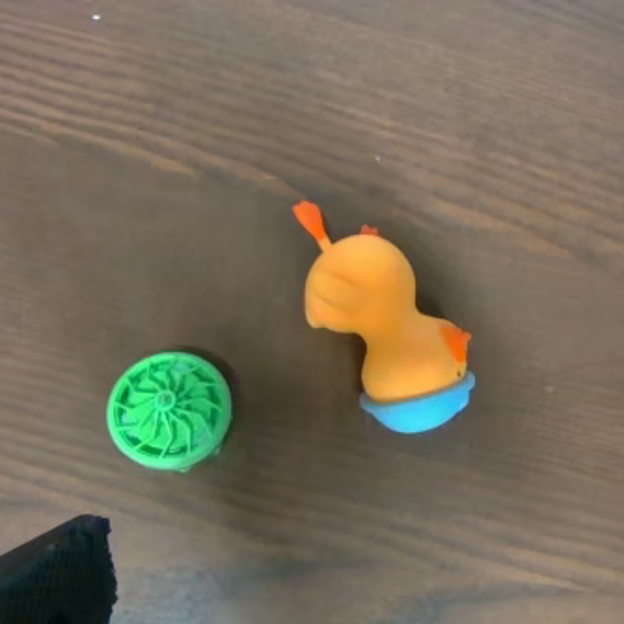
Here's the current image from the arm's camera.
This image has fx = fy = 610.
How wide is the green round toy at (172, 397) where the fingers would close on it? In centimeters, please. 5.1 cm
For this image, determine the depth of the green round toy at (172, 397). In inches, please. 10.2 in
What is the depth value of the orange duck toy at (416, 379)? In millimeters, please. 266 mm
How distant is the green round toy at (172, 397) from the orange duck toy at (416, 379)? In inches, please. 4.2 in
